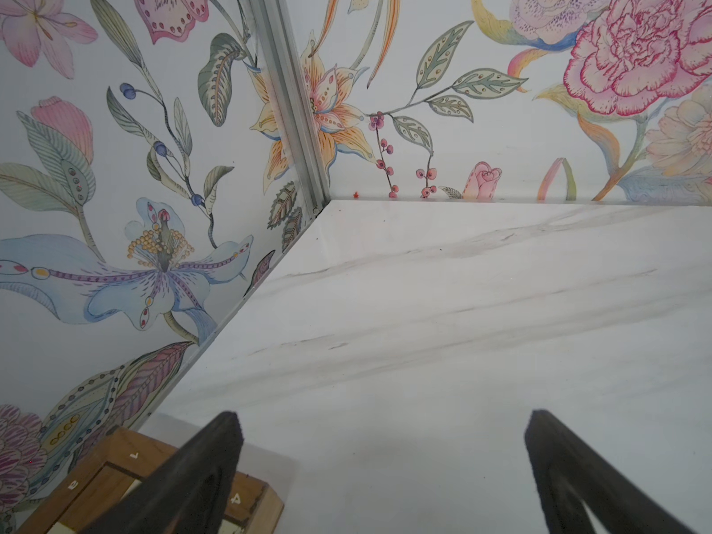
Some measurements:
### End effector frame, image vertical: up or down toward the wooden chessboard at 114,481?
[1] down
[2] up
1

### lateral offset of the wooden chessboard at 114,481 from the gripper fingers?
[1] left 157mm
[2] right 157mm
1

